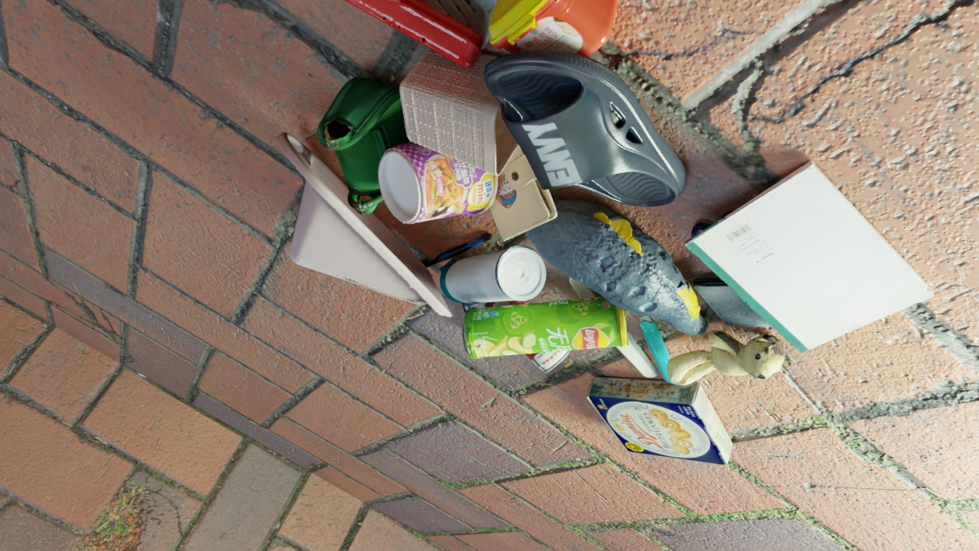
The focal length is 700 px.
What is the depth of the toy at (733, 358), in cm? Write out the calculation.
Edge pixels: (668, 361), (785, 352)
Physical size across the view ≈ 15.3 cm
Size in the image = √((785 - 668)² + (361 - 352)²) = 117 px
Distance = focal length × physical size / size in the image = 700 × 15.3 / 117 = 91.5 cm
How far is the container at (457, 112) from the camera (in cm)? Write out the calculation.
Edge pixels: (484, 54), (484, 171)
Physical size across the view ≈ 11.9 cm
Size in the image = 171 - 54 = 117 px
Distance = focal length × physical size / size in the image = 700 × 11.9 / 117 = 71.2 cm
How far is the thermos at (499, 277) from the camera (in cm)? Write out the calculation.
Edge pixels: (440, 276), (546, 272)
Physical size across the view ≈ 14.3 cm
Size in the image = √((546 - 440)² + (276 - 272)²) = 106 px
Distance = focal length × physical size / size in the image = 700 × 14.3 / 106 = 94.4 cm
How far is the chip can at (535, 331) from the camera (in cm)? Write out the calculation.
Edge pixels: (463, 335), (626, 322)
Physical size across the view ≈ 22.0 cm
Size in the image = √((626 - 463)² + (335 - 322)²) = 164 px
Distance = focal length × physical size / size in the image = 700 × 22.0 / 164 = 93.9 cm
